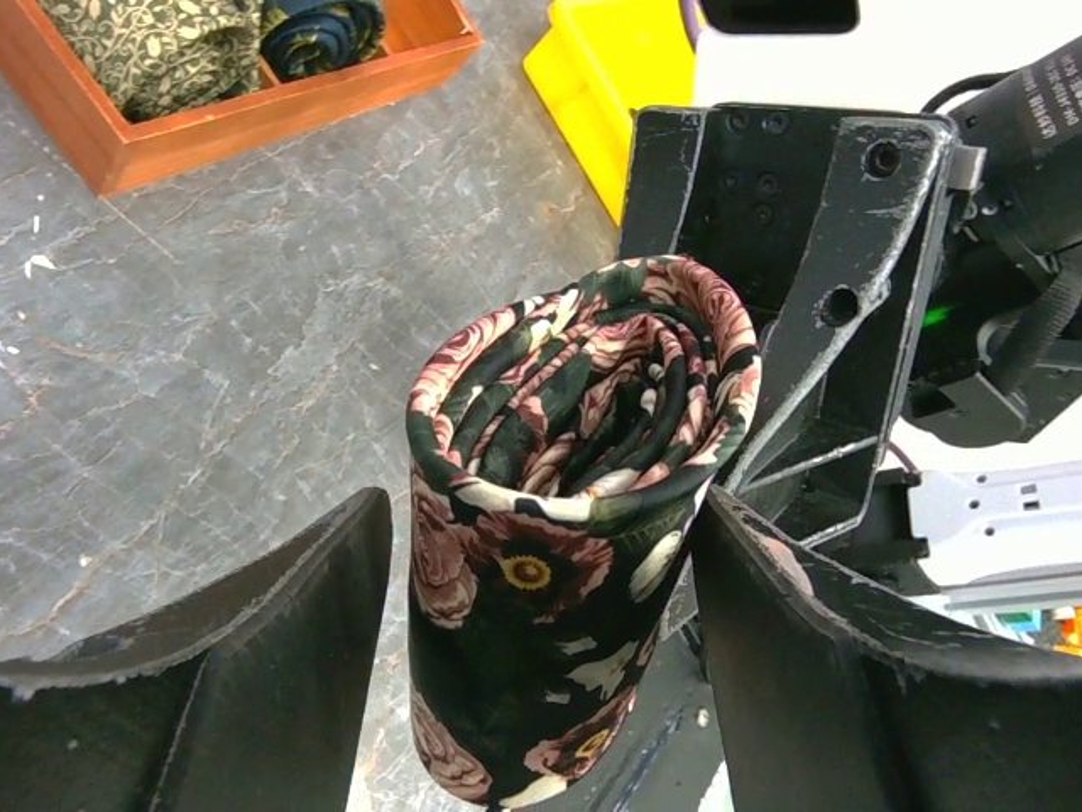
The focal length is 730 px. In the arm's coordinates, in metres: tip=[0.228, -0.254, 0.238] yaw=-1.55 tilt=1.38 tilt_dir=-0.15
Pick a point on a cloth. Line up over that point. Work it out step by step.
Cloth: pixel (582, 401)
Going straight down, the gripper lands at: (537, 499)
Error right in the picture ≈ -0.001 m
Error up in the picture ≈ 0.016 m
Picture right, in the arm's axes = (cos(yaw), sin(yaw)) = (cos(-1.55), sin(-1.55)) = (0.021, -1.000)
Picture up, in the arm's axes = (-sin(yaw), cos(yaw)) = (1.000, 0.021)
Move = error right × picture right + error up × picture up = -0.001 × (0.021, -1.000) + 0.016 × (1.000, 0.021) = (0.016, 0.001) m
Goal = tip + move = (0.228, -0.254) + (0.016, 0.001) = (0.244, -0.253) m
Length of the move = √(0.016² + 0.001²) = 0.016 m
Already lined up (within 0.02 m)? 0.016 < 0.02, so yes
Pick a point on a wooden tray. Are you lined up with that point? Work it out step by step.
Wooden tray: pixel (125, 156)
Going straight down, the gripper lands at: (537, 499)
Error right in the picture ≈ -0.076 m
Error up in the picture ≈ 0.184 m
Picture right, in the arm's axes = (cos(yaw), sin(yaw)) = (cos(-1.55), sin(-1.55)) = (0.021, -1.000)
Picture up, in the arm's axes = (-sin(yaw), cos(yaw)) = (1.000, 0.021)
Move = error right × picture right + error up × picture up = -0.076 × (0.021, -1.000) + 0.184 × (1.000, 0.021) = (0.182, 0.080) m
Goal = tip + move = (0.228, -0.254) + (0.182, 0.080) = (0.410, -0.174) m
Length of the move = √(0.182² + 0.080²) = 0.199 m
Lined up (within 0.02 m)? 0.199 ≥ 0.02, so no
